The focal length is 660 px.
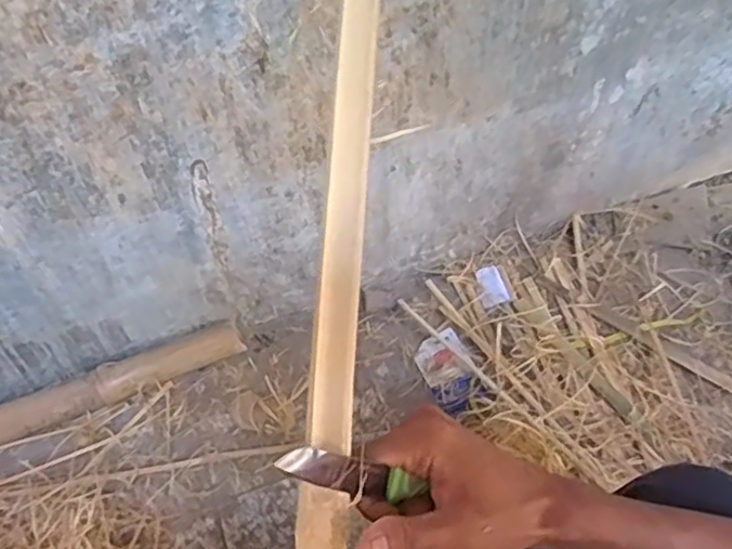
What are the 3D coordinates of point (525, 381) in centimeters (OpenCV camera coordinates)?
(26.8, 18.0, 110.6)

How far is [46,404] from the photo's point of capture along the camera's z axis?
1131 millimetres

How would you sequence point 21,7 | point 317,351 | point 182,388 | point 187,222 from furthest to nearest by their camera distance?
1. point 182,388
2. point 187,222
3. point 21,7
4. point 317,351

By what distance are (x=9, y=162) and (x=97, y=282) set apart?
252 millimetres

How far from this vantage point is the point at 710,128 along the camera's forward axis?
134.9 cm

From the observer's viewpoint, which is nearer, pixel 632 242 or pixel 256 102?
pixel 256 102

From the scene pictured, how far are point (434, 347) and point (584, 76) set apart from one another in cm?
52.5

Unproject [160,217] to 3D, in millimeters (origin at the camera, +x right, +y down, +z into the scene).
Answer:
(-306, -85, 1000)

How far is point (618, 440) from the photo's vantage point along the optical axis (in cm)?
104.6

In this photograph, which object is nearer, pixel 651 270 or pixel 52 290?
pixel 52 290

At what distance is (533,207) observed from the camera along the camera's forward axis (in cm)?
131.4

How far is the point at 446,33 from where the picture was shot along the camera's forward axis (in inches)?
37.02

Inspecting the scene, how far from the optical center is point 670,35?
1.105 m

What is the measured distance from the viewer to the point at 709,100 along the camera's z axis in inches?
50.06

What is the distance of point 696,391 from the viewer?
1.124 meters

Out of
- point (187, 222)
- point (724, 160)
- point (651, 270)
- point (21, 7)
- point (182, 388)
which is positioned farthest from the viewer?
point (724, 160)

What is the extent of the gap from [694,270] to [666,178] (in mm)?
230

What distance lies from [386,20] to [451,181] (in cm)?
35.0

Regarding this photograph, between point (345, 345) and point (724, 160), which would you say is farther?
point (724, 160)

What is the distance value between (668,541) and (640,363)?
833 millimetres

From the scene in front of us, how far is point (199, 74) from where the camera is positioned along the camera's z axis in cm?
85.5

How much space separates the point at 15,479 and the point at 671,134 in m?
1.330

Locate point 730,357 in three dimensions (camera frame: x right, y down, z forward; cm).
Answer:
(65.1, 14.9, 117.1)
